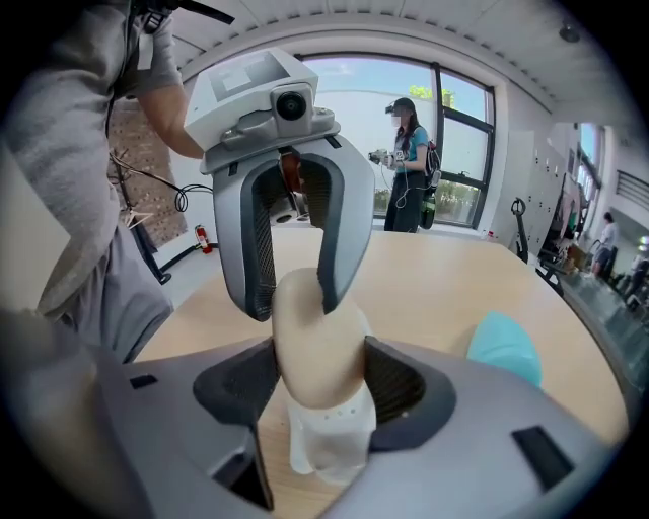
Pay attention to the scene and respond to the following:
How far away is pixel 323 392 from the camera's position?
2.57 inches

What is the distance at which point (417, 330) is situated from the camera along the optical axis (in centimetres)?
19.2

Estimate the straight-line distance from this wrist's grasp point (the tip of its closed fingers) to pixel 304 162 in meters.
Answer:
0.135

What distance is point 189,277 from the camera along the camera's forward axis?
1.664 m

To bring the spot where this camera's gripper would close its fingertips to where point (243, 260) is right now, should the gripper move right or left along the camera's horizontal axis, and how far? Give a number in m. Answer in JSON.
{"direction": "left", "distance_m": 0.049}

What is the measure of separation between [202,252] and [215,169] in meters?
2.812

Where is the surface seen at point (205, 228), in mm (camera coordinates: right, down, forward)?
(-1887, -559, 2078)

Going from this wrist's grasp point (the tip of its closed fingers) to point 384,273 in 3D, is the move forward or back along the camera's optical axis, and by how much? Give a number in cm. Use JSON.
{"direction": "forward", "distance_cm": 20.6}

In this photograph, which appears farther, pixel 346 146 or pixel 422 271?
pixel 422 271

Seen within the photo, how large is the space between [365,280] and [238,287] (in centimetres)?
24.5

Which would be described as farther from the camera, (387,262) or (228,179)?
(387,262)

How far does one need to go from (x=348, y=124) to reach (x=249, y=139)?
6.849 ft

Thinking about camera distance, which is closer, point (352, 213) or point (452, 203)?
point (352, 213)

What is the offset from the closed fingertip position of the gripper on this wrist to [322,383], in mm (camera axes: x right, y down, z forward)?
(7, 7, -41)

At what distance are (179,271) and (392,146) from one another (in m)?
3.343

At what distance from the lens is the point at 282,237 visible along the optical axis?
48.5 centimetres

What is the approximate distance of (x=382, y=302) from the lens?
0.245 meters

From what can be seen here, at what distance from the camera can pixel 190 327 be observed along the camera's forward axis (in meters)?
0.198

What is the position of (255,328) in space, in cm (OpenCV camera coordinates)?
(-10.1, 9.8, 20.8)

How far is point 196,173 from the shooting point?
70.41 inches

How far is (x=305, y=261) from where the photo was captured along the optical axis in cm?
37.0

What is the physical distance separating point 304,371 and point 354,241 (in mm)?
81

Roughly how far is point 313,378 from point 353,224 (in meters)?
0.094

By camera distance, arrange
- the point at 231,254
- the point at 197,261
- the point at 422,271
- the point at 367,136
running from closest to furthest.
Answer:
the point at 231,254 < the point at 422,271 < the point at 367,136 < the point at 197,261

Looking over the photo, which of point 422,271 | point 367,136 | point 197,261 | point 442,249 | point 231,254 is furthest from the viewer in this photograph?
point 197,261

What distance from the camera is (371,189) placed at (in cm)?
10.5

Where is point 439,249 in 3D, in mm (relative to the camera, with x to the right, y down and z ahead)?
(341, -39, 385)
